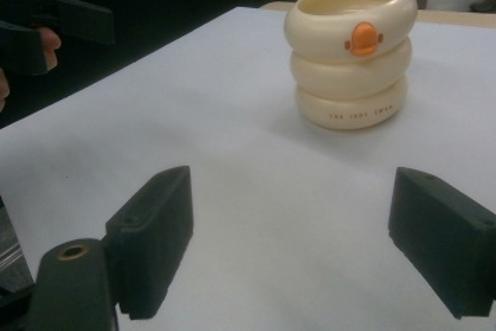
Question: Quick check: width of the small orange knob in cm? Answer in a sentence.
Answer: The physical width of the small orange knob comes out to 2.2 cm.

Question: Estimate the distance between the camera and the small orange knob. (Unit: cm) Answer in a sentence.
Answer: The z-distance from the camera to the small orange knob is 20.8 cm.

